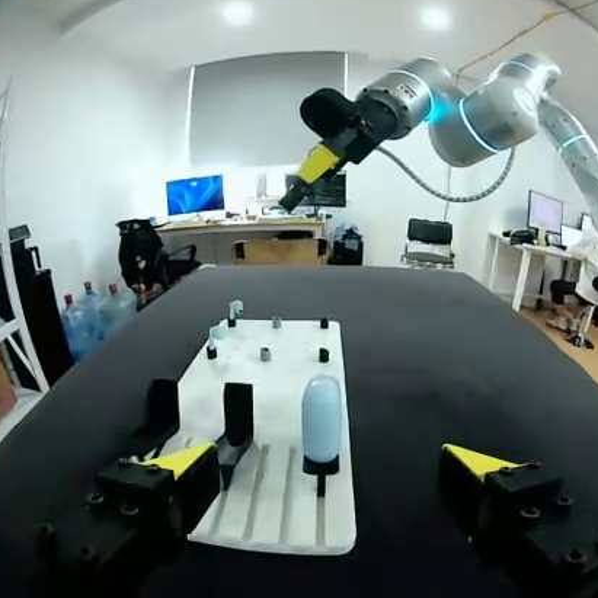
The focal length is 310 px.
Give your best guess for how wide the case is. 0.022 m
What's the camera's distance to the case? 0.165 m
So how long's the case? 0.059 m
